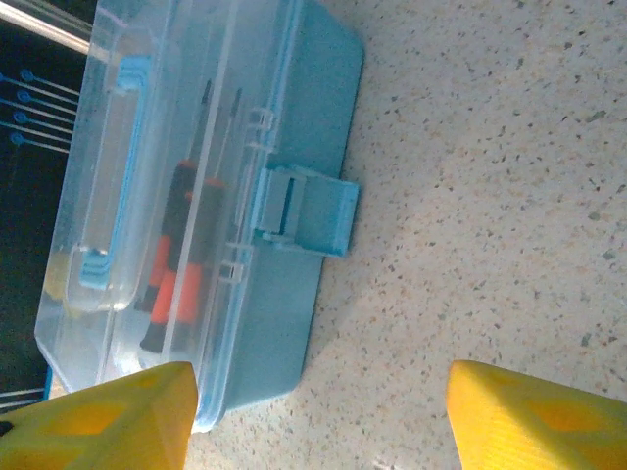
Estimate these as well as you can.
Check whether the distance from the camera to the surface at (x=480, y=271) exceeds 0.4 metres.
No.
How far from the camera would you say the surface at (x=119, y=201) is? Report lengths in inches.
It's about 7.6 inches away.
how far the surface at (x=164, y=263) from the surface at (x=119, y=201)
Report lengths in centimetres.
roughly 4.0 centimetres
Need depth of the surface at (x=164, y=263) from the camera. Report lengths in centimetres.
About 19.0 centimetres.
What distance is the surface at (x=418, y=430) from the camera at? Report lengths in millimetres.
Looks like 200 millimetres.
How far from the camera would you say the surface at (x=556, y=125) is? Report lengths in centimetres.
It's about 17.5 centimetres away.
